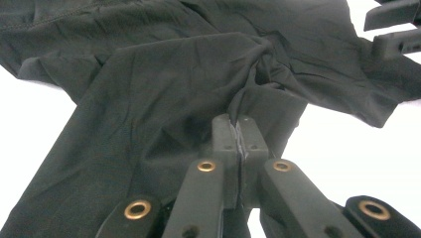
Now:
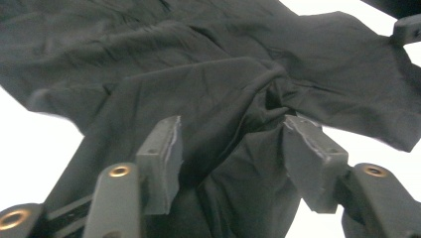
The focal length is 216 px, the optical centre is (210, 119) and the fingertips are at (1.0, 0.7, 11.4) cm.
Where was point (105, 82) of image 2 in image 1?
[97, 53]
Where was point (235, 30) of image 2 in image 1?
[226, 7]
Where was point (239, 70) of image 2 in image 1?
[231, 44]
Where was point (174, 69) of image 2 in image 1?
[166, 42]
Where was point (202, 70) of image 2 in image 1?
[194, 44]
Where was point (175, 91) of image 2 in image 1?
[168, 63]
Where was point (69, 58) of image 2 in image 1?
[58, 27]
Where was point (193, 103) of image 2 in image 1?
[185, 74]
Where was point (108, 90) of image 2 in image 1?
[100, 61]
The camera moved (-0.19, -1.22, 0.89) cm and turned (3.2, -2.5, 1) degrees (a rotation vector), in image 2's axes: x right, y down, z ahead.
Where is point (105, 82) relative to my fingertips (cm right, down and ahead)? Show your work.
Same point in image 1: (97, 53)
Lens distortion: small
Corrected for the turn = (97, 53) rotated by (-3.2, 2.5, -1) degrees = (109, 69)
Parallax in y = 69 - 82 = -13 px
Pixels from centre = 69 - 119 = -50 px
Depth = (focal length * move down - pixels from centre * move ahead) / parallax = (216 * (-1.22) - (-50) * 0.89) / (-13) = (-263.52 - (-44.5)) / (-13) = -219.02 / (-13) = 16.8 cm
Right of the camera = (x - centre x) * depth / focal length = (105 - 210) * 16.8 / 216 = -8.2 cm
Down from the camera = (y - centre y) * depth / focal length = (82 - 119) * 16.8 / 216 = -2.9 cm
From the fingertips = (right, down, depth) - fingertips = (-8.2, -2.9, 16.8) - (1.0, 0.7, 11.4) = (-9.2, -3.6, 5.4) cm
Would closing now pinch that exact spot? no
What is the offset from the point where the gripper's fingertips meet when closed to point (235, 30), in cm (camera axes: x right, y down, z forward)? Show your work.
Same point in image 1: (226, 7)
Lens distortion: small
Corrected for the turn = (226, 7) rotated by (-3.2, 2.5, -1) degrees = (233, 21)
Parallax in y = 21 - 30 = -9 px, too small to triangulate
Depth ~ 22.7 cm
Right of the camera = (x - centre x) * depth / focal length = (235 - 210) * 22.7 / 216 = 2.6 cm
Down from the camera = (y - centre y) * depth / focal length = (30 - 119) * 22.7 / 216 = -9.4 cm
From the fingertips = (right, down, depth) - fingertips = (2.6, -9.4, 22.7) - (1.0, 0.7, 11.4) = (1.6, -10.1, 11.3) cm
Would closing now pinch that exact spot? no
